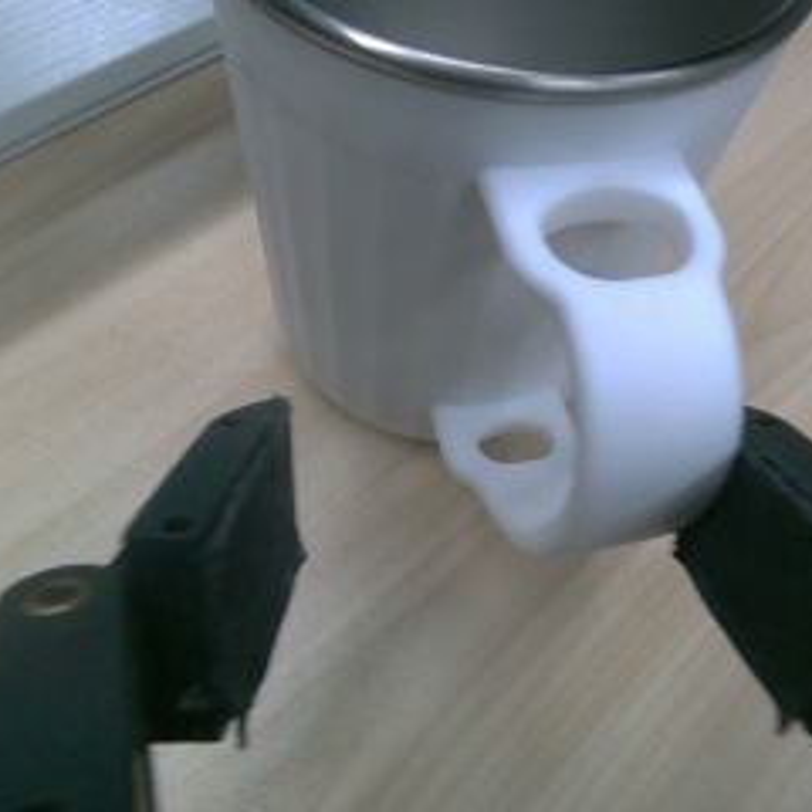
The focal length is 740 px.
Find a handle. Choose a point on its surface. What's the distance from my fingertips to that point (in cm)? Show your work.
Where the fingertips would meet: at (479, 455), depth ≈ 11.4 cm
Handle: at (641, 441), depth ≈ 7.7 cm
Forward = object depth - fingertip depth = 7.7 - 11.4 = -3.7 cm
Right of the fingertips ≈ 1.4 cm
Down from the fingertips ≈ -0.4 cm
Distance = sqrt(forward^2 + right^2 + down^2) = sqrt((-3.7)^2 + 1.4^2 + (-0.4)^2) = 4.0 cm
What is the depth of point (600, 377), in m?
0.075
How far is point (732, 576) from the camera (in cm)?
8.5
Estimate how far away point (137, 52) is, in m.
0.202
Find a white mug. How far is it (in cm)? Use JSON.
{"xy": [482, 137], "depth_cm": 8.8}
